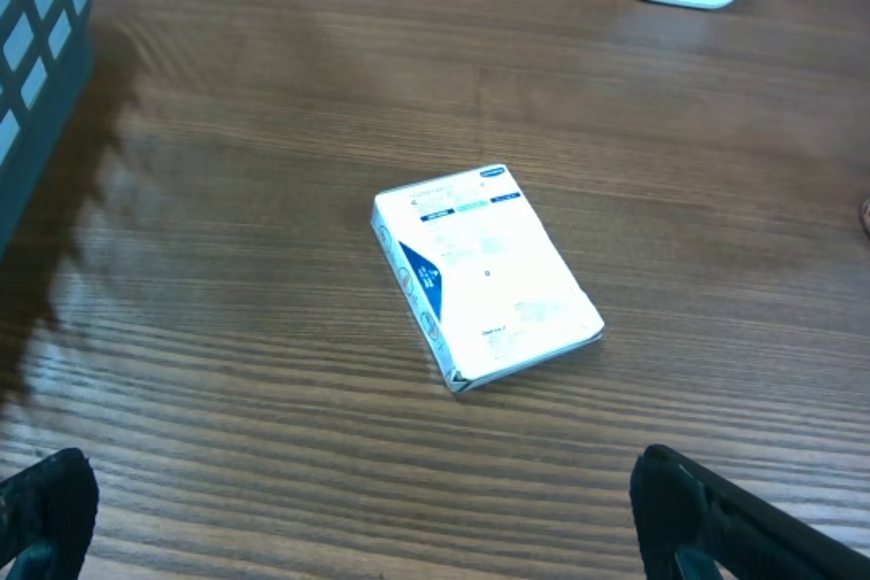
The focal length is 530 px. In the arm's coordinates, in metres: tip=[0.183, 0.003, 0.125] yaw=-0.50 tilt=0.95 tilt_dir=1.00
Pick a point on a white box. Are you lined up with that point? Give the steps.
White box: at (503, 308)
Going straight down, the gripper lands at: (329, 529)
Gap right in the picture ≈ 0.078 m
Gap up in the picture ≈ 0.096 m
Picture right, in the arm's axes = (cos(yaw), sin(yaw)) = (cos(-0.50), sin(-0.50)) = (0.878, -0.479)
Picture up, in the arm's axes = (-sin(yaw), cos(yaw)) = (0.479, 0.878)
Move = gap right * picture right + gap up * picture up = 0.078 * (0.878, -0.479) + 0.096 * (0.479, 0.878) = (0.114, 0.047) m
Goal = tip + move = (0.183, 0.003) + (0.114, 0.047) = (0.297, 0.050) m
Distance to move = sqrt(0.114^2 + 0.047^2) = 0.123 m
Lined up (within 0.02 m)? 0.123 >= 0.02, so no
